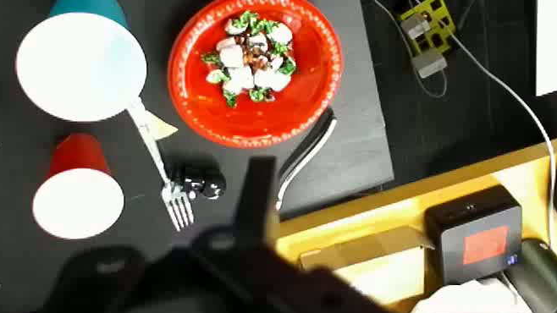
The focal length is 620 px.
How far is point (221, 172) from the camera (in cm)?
75.1
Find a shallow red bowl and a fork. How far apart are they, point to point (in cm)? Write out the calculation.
Shallow red bowl: pixel (261, 123), depth ≈ 69.3 cm
Fork: pixel (164, 176), depth ≈ 72.2 cm
Gap across the image ≈ 13.1 cm
Depth gap = 72.2 - 69.3 = 2.9 cm
Total distance = sqrt(gap across the image^2 + depth gap^2) = sqrt(13.1^2 + 2.9^2) = 13.4 cm
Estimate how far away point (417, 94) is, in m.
1.82
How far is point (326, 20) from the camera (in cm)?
63.9
